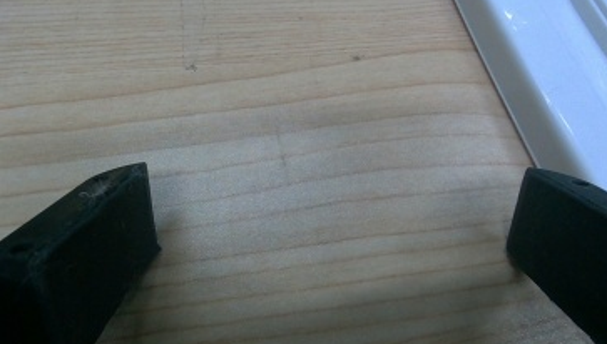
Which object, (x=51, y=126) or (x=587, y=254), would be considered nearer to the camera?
(x=587, y=254)

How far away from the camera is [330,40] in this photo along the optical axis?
125 mm

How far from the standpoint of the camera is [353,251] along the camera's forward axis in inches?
3.79

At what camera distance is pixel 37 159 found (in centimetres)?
10.5

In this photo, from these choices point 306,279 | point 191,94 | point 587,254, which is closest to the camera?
point 587,254

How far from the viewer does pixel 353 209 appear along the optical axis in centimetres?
10.1

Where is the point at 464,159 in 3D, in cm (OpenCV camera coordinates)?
(4.7, -0.4, 10.8)

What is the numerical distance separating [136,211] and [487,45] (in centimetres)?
11.8

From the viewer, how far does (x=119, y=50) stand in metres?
0.122

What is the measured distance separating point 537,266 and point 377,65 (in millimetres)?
75

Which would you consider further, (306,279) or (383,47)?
(383,47)

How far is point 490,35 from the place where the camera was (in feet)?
0.389

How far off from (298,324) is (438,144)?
65 millimetres

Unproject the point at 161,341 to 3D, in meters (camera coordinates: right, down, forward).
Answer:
(-0.034, 0.041, 0.087)

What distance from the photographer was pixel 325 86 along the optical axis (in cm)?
11.8

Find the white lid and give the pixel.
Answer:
(545, 74)

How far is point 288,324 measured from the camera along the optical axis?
0.089m
